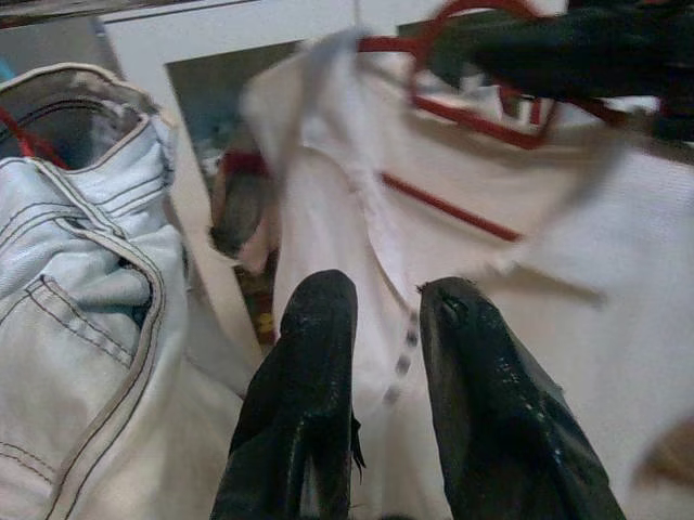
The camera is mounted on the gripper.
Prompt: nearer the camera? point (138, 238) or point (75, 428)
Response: point (75, 428)

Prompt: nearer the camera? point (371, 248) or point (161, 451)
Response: point (161, 451)

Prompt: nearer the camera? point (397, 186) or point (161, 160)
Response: point (161, 160)

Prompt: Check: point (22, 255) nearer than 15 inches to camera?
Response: yes

